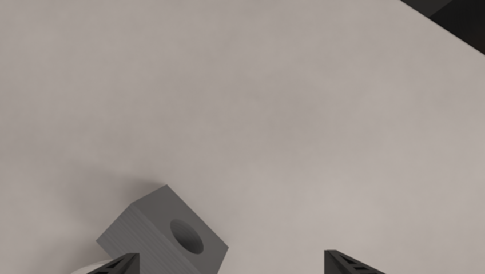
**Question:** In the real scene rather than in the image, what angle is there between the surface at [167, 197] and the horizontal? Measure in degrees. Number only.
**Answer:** 90

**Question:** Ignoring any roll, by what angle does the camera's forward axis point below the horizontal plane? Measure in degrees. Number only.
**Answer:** 82

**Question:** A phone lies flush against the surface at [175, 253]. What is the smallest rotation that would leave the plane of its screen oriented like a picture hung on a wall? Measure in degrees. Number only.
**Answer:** 89

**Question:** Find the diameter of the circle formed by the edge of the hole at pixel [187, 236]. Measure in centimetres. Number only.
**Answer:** 3.6

